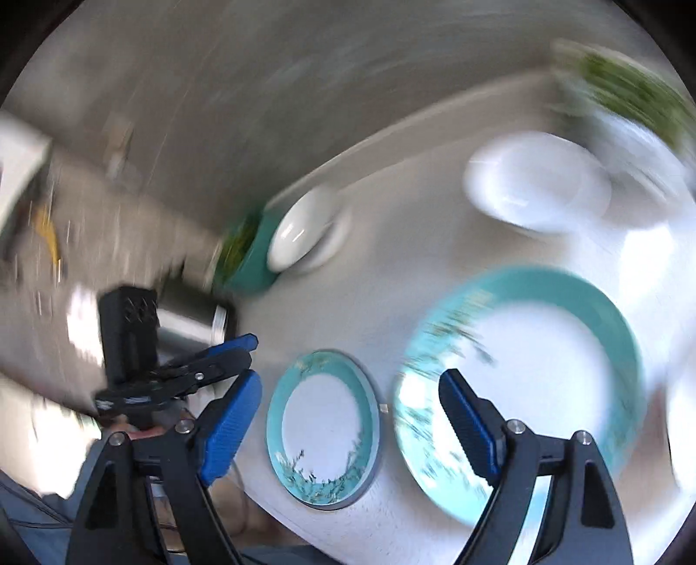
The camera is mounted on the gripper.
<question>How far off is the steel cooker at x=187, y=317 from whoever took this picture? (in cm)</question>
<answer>Roughly 44.3 centimeters.</answer>
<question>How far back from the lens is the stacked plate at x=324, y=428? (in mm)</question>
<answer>Roughly 266 millimeters from the viewpoint.</answer>
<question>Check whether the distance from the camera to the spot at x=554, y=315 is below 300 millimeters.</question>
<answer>Yes.</answer>
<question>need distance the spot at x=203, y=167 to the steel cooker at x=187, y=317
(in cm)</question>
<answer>Looks like 32.5 centimeters.</answer>
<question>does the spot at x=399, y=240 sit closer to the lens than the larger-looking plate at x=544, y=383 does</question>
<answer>No.</answer>
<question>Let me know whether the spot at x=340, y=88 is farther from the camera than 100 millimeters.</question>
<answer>Yes.</answer>
